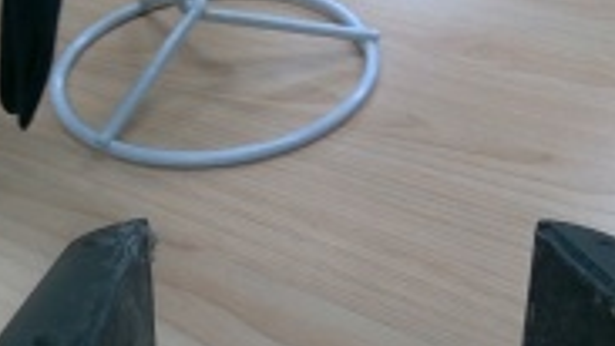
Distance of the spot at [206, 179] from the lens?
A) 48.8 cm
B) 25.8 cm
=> B) 25.8 cm
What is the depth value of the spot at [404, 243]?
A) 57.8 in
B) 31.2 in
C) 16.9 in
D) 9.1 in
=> D) 9.1 in
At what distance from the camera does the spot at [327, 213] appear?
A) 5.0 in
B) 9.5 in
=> B) 9.5 in
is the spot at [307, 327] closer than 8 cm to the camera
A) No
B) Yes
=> A) No
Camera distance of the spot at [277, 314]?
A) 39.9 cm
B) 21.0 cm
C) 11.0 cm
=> B) 21.0 cm
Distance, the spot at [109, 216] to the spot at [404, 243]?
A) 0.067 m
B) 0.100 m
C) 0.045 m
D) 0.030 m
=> B) 0.100 m
